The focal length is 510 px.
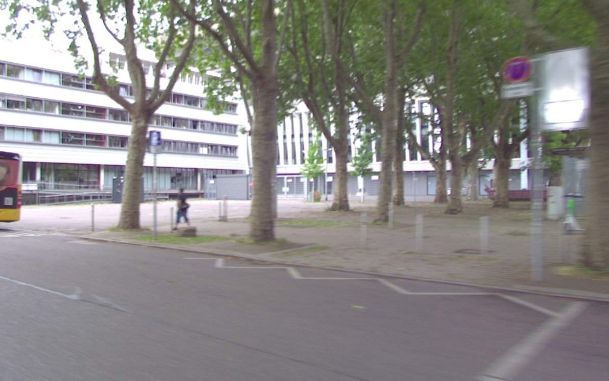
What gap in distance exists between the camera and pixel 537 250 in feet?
42.8

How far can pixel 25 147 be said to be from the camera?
46995 mm

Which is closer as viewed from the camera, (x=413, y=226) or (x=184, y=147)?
(x=413, y=226)

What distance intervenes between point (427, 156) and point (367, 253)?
30004 mm

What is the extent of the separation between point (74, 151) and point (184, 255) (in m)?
44.0

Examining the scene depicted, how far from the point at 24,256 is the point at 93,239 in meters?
4.53

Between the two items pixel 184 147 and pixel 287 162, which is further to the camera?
pixel 287 162

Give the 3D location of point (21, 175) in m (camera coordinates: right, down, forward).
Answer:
(-11.20, -0.56, 19.26)

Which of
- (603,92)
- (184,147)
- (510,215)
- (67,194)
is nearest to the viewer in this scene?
(603,92)

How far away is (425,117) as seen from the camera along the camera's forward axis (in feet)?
130

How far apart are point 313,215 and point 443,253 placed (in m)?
17.7

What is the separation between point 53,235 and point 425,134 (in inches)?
1118

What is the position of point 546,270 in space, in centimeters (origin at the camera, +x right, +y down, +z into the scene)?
(429, 139, 958)

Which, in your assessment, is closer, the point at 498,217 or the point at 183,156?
the point at 498,217

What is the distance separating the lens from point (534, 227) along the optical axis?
18.7m

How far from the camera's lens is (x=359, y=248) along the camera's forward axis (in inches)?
539

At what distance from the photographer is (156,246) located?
554 inches

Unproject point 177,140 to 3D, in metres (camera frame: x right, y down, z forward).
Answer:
(-15.85, -5.96, 62.09)

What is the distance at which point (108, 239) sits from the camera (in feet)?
52.1

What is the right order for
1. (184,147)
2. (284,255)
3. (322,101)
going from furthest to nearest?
(184,147) > (322,101) > (284,255)

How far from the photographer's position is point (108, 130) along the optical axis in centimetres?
5417

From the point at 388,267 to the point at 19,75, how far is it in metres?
48.7

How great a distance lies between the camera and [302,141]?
75.8 meters
